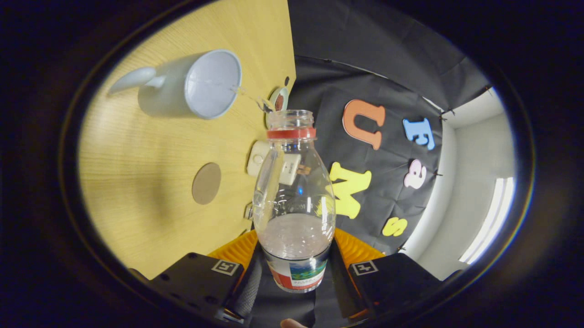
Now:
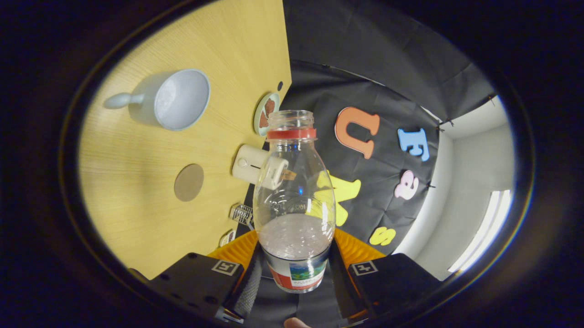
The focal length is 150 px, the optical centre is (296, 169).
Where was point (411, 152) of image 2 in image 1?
[417, 141]
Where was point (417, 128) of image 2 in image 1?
[421, 118]
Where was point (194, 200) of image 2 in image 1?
[211, 202]
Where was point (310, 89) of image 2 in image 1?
[315, 84]
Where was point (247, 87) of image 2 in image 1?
[258, 82]
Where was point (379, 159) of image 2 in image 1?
[387, 149]
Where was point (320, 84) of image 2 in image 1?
[325, 78]
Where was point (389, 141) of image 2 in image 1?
[396, 131]
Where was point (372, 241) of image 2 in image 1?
[385, 232]
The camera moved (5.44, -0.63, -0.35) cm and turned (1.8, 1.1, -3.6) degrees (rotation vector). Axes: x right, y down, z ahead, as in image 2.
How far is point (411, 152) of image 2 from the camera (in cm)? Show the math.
In image 1: (417, 141)
Lens distortion: too large to triangulate
Estimated depth ≈ 91.6 cm
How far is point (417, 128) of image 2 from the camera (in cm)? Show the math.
In image 1: (421, 118)
Lens distortion: too large to triangulate
Estimated depth ≈ 90.6 cm
